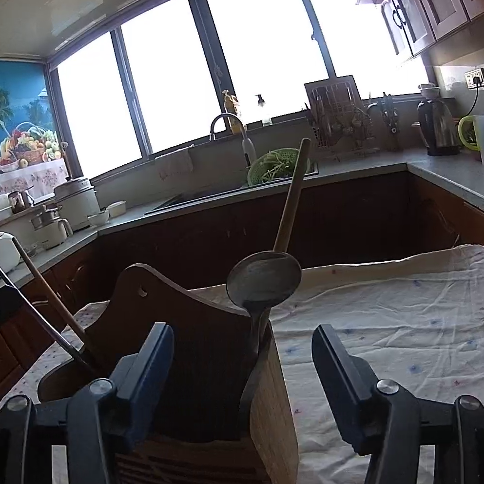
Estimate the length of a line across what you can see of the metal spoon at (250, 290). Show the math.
Actual size ≈ 2.5 cm
Opposite edges: (228, 277), (274, 305)
Size in the image = √((274 − 228)² + (305 − 277)²) = 54 px
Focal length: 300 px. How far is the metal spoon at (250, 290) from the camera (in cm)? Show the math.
Distance = focal length × actual size ÷ size in the image = 300 × 2.5 ÷ 54 = 13.9 cm
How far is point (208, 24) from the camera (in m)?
1.550
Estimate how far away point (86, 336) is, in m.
0.196
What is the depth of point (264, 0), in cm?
141.9
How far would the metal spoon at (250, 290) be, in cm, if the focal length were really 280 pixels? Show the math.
Distance = focal length × actual size ÷ size in the image = 280 × 2.5 ÷ 54 = 13.0 cm
